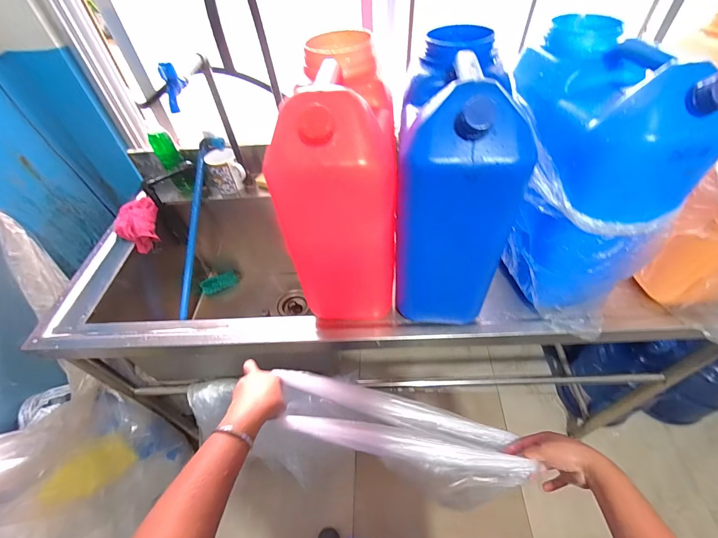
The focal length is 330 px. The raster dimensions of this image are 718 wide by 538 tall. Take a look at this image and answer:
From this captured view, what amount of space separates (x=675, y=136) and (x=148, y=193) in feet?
3.697

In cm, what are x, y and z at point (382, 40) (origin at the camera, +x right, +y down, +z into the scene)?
(6.1, -59.7, 85.8)

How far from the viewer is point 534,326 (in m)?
0.643

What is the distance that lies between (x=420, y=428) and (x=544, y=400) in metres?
1.092

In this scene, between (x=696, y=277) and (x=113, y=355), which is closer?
(x=696, y=277)

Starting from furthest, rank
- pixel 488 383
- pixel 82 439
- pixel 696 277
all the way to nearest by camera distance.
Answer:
pixel 488 383 > pixel 82 439 > pixel 696 277

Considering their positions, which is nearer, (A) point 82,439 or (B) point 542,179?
(B) point 542,179

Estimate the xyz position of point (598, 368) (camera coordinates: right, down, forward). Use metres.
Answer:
(0.817, 0.340, 1.123)

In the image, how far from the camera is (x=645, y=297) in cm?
64.6

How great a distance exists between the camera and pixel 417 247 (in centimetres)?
49.4

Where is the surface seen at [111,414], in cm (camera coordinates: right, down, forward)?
(-63.7, 37.4, 84.8)

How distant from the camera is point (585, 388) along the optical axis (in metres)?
1.222

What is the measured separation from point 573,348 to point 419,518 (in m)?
0.903

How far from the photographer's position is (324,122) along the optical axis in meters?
0.367

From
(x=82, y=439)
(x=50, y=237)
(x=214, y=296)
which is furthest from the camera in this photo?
(x=214, y=296)

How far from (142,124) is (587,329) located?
1.356m

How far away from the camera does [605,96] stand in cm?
49.6

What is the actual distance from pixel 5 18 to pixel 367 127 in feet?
3.739

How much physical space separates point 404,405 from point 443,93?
46.7 centimetres

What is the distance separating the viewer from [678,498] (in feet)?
3.756

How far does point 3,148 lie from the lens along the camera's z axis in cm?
81.6

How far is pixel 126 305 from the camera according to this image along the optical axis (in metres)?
0.877

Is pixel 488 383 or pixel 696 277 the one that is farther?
pixel 488 383
